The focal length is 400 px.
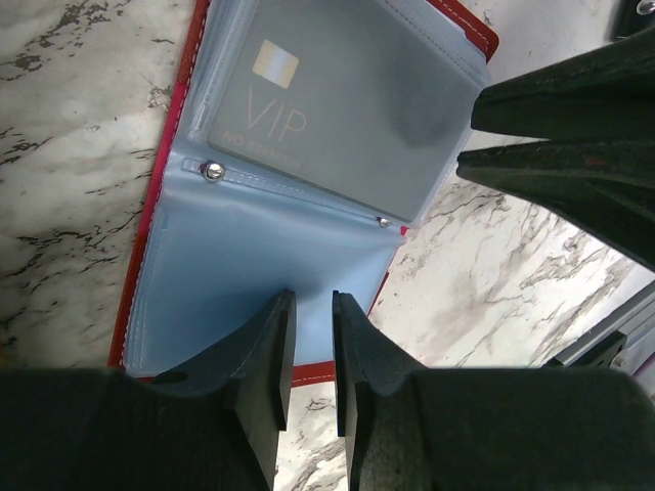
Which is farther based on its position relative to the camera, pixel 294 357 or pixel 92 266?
pixel 294 357

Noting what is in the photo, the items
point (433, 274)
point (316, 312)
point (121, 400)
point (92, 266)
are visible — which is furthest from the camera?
point (433, 274)

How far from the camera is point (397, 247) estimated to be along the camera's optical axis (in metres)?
0.171

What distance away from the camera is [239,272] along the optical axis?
0.133 meters

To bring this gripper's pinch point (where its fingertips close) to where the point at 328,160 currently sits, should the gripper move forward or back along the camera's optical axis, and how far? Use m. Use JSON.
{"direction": "back", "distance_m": 0.024}

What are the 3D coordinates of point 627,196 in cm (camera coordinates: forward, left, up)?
(9.7, -7.2, 1.3)

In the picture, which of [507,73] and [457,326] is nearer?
[507,73]

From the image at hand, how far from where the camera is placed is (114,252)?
0.118 meters

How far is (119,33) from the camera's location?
9.6 cm

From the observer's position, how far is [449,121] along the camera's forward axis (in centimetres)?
14.3

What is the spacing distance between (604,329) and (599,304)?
0.166 ft

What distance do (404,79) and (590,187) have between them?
0.062 metres

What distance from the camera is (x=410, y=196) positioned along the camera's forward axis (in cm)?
15.0

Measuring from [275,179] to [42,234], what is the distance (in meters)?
0.066

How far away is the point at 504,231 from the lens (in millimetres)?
218

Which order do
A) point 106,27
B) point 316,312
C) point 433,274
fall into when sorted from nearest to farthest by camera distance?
point 106,27 < point 316,312 < point 433,274

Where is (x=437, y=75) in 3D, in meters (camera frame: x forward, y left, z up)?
(0.131, -0.035, 0.058)

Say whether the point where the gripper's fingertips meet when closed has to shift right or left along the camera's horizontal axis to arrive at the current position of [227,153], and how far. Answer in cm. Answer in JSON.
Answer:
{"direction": "left", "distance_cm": 2.1}

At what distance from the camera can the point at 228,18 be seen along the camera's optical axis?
0.319ft

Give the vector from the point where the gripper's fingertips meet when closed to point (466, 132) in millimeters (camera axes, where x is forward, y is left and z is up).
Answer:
(1, -57, 63)

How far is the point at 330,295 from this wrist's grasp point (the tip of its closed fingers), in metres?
0.013

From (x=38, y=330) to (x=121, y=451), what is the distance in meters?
0.101

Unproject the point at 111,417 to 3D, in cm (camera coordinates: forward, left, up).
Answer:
(3.7, 2.1, -1.6)

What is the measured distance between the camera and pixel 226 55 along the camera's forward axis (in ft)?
0.325

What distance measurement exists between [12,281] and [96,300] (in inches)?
0.84

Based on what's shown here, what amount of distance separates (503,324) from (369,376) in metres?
0.221
